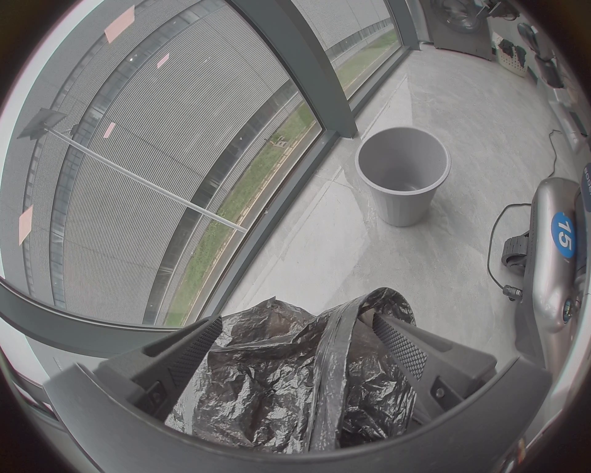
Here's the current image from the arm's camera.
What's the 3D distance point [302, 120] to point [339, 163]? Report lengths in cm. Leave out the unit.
28
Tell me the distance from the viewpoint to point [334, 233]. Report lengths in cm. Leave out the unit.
60
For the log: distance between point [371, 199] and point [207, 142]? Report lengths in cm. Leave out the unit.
64
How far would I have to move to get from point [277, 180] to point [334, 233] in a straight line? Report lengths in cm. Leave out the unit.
38
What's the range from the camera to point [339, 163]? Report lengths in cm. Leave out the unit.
69
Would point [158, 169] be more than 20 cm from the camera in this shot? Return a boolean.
true
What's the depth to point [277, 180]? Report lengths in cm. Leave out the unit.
75
